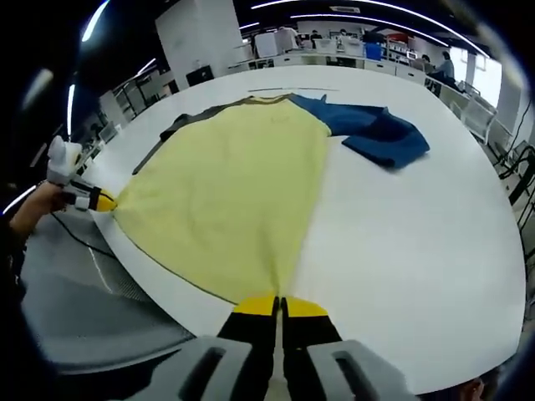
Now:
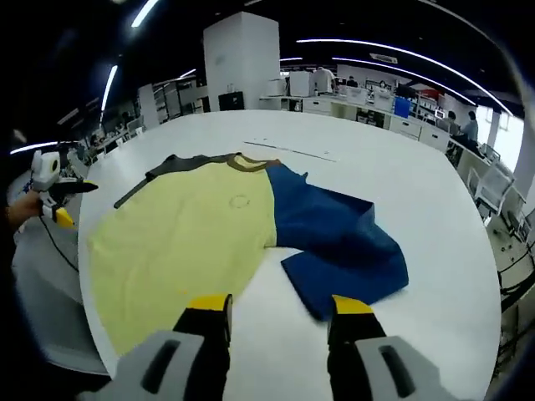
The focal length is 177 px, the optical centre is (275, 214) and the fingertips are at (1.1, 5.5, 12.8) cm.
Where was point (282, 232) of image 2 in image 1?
[332, 126]
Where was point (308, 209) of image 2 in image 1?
[339, 114]
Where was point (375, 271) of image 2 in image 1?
[403, 141]
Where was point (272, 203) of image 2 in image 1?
[309, 114]
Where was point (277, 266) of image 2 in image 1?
[340, 146]
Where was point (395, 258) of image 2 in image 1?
[414, 133]
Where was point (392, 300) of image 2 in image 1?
[421, 162]
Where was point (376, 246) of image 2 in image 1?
[400, 125]
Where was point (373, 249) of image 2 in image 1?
[399, 127]
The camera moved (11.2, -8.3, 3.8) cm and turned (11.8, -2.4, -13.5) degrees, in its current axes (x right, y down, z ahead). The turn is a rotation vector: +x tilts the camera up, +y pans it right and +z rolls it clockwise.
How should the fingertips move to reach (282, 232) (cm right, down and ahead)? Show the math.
Match in image 1: (332, 126)
Lens distortion: too large to triangulate
Estimated depth ≈ 21.9 cm
Right of the camera = (x − centre x) × depth ÷ focal length = (282 − 275) × 21.9 ÷ 177 = 0.9 cm
Down from the camera = (y − centre y) × depth ÷ focal length = (232 − 214) × 21.9 ÷ 177 = 2.2 cm
Offset = (right, down, depth) − fingertips = (0.9, 2.2, 21.9) − (1.1, 5.5, 12.8) = (-0.2, -3.3, 9.1) cm
Between the fingers? no
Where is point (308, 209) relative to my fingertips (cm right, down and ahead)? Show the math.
Match in image 1: (339, 114)
Lens distortion: too large to triangulate
Estimated depth ≈ 25.1 cm
Right of the camera = (x − centre x) × depth ÷ focal length = (308 − 275) × 25.1 ÷ 177 = 4.7 cm
Down from the camera = (y − centre y) × depth ÷ focal length = (209 − 214) × 25.1 ÷ 177 = -0.7 cm
Offset = (right, down, depth) − fingertips = (4.7, -0.7, 25.1) − (1.1, 5.5, 12.8) = (3.6, -6.2, 12.3) cm
Between the fingers? no
